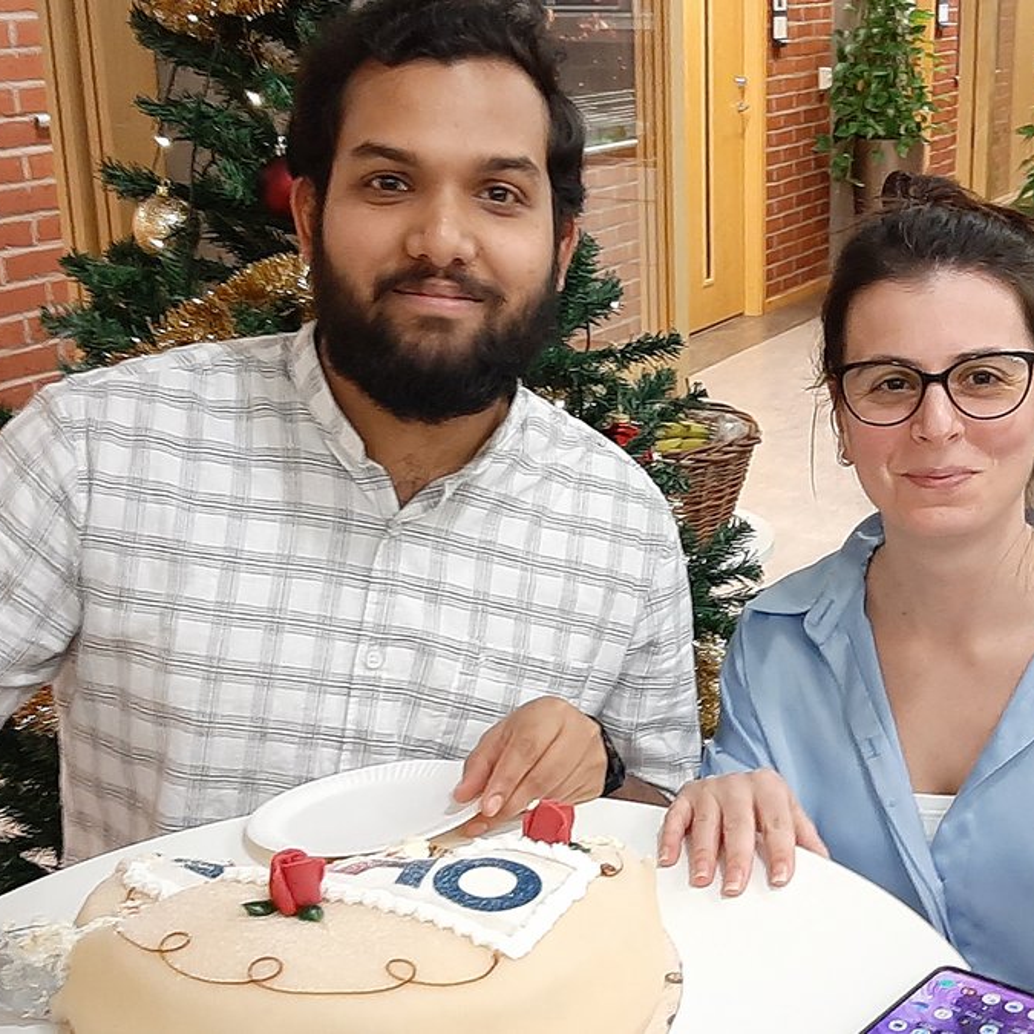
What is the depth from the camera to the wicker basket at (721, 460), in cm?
253.3
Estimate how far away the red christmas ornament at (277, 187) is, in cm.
190.6
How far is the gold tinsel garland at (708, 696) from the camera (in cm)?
212.3
